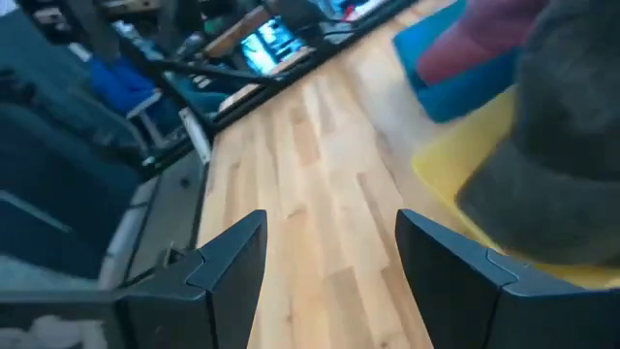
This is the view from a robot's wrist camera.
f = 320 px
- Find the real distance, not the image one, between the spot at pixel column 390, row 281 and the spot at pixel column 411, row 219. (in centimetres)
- around 26.3 cm
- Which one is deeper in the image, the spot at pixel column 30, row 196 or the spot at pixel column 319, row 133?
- the spot at pixel column 30, row 196
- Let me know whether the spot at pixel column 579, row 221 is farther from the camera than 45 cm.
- nope
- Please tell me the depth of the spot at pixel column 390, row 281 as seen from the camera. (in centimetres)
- around 33.2 cm
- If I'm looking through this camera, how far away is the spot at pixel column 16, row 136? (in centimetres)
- around 212.5 cm
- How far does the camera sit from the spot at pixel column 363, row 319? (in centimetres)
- around 32.3 cm
